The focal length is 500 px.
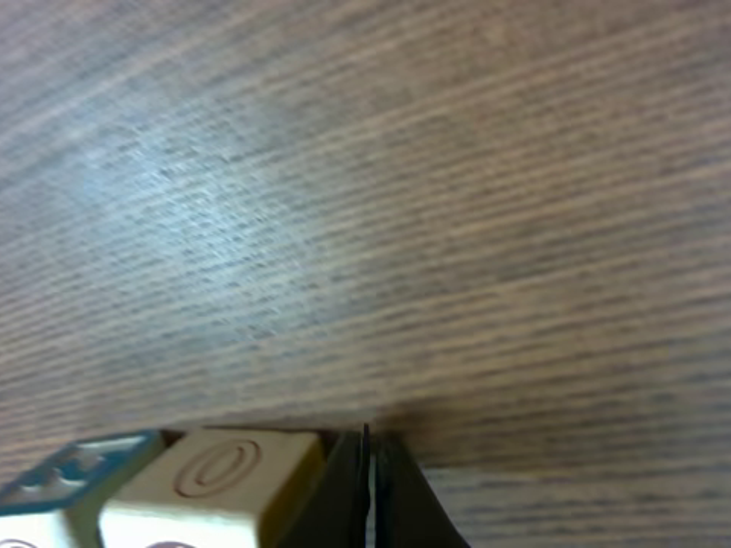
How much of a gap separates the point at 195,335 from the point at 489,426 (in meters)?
0.064

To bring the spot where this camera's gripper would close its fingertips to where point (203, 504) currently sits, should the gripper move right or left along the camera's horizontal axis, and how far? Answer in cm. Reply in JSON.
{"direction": "left", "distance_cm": 2.8}

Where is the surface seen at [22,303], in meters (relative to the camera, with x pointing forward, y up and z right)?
(0.120, -0.007, -0.083)

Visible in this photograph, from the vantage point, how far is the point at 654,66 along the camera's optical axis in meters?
0.074

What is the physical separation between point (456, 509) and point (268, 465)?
3.9cm

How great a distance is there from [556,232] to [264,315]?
5.8 centimetres

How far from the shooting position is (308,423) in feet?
0.342

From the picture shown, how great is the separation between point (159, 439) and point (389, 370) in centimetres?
5.8

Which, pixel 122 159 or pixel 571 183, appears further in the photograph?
pixel 122 159

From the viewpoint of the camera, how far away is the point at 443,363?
93 mm

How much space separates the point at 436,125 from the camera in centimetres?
8.5

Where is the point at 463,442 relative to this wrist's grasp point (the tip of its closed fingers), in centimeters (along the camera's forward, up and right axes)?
(0.0, 0.2, 1.8)

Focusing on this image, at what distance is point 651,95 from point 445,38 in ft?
0.109

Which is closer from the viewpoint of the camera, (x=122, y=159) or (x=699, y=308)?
(x=699, y=308)

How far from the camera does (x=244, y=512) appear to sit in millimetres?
79

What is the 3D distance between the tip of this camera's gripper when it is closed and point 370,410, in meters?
0.009

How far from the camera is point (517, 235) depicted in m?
0.085

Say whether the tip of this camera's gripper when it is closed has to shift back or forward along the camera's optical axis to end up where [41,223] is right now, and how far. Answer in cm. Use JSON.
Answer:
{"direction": "forward", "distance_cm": 1.8}

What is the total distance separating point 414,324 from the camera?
9.3 cm

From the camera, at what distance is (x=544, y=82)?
0.258 feet

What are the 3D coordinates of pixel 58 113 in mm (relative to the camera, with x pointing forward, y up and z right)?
(105, 34, -66)

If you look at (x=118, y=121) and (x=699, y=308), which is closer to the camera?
(x=699, y=308)

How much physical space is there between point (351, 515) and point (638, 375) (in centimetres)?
5.5

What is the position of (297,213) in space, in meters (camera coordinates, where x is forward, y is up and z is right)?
(0.095, 0.012, -0.013)

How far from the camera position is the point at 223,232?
0.329 ft
